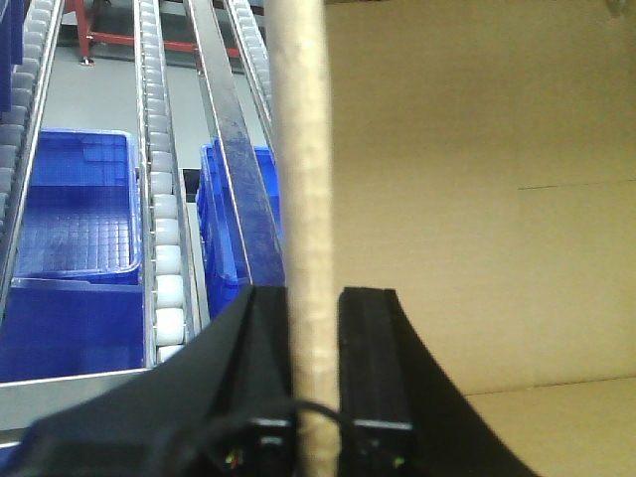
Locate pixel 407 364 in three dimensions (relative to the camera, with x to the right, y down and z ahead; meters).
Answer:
(0.018, 0.026, 0.088)

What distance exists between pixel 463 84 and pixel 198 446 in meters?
0.294

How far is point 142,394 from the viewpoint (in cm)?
7.1

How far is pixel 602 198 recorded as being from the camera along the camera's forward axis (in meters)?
0.320

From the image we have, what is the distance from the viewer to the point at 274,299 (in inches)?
4.37

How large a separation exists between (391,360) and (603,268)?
29.2cm

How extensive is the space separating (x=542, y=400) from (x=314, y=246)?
0.922 ft

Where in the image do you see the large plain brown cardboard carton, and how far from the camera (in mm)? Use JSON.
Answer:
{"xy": [476, 199], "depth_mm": 310}

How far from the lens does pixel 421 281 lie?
301mm

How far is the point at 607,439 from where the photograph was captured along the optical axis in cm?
26.4

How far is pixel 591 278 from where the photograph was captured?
32.0 centimetres

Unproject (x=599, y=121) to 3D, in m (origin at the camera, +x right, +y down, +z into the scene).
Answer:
(0.189, -0.061, 0.321)

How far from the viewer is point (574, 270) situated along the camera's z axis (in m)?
0.318

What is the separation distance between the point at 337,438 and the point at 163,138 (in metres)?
0.595

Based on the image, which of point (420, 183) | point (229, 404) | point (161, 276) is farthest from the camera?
point (161, 276)

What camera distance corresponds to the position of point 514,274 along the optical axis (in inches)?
12.30

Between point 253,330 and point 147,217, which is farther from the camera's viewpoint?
point 147,217

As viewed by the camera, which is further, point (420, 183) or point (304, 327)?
point (420, 183)
